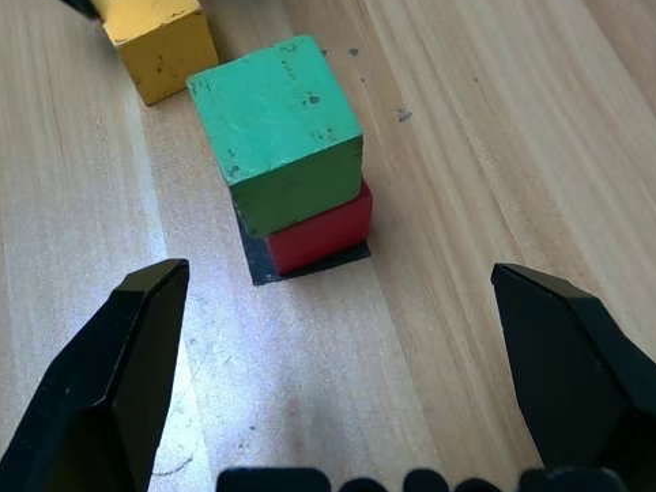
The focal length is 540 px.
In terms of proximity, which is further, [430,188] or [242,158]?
[430,188]

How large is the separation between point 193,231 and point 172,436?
8.3 cm

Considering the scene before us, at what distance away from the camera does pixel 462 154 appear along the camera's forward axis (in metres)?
0.236

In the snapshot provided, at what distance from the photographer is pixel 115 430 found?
0.081m

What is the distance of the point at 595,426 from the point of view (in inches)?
3.59

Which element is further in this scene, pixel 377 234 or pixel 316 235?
pixel 377 234

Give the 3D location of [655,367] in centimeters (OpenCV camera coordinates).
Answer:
(5.3, 2.0, 9.0)

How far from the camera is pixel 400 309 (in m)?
0.210

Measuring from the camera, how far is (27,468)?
2.68 inches

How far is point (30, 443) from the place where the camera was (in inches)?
2.81

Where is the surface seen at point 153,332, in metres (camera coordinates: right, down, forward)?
(-0.033, 0.016, 0.101)

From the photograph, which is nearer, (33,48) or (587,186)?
(587,186)

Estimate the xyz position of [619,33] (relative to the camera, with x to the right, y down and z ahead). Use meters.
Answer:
(0.136, -0.099, 0.258)

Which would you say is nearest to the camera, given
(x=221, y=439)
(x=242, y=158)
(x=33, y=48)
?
(x=242, y=158)

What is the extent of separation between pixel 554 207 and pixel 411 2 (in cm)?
12.4

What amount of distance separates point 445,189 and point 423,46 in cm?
7.6

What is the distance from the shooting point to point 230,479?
0.202ft

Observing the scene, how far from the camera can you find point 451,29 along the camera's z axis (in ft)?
0.858

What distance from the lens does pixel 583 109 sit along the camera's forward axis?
0.243 metres

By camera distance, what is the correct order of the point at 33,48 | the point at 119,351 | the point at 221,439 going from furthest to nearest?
the point at 33,48 → the point at 221,439 → the point at 119,351

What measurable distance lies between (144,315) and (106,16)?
17.5 centimetres

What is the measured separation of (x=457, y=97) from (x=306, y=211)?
4.35 inches

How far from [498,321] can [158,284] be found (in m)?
0.143
